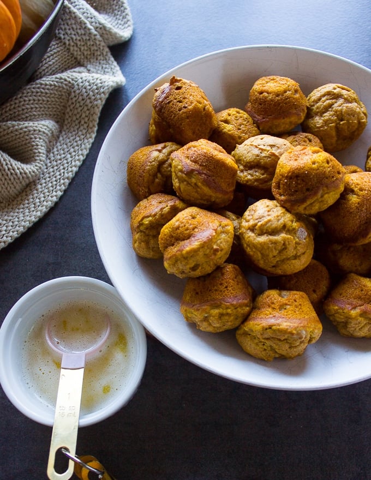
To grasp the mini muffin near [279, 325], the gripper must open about 1.8 inches.
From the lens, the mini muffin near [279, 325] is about 14.9 inches away.
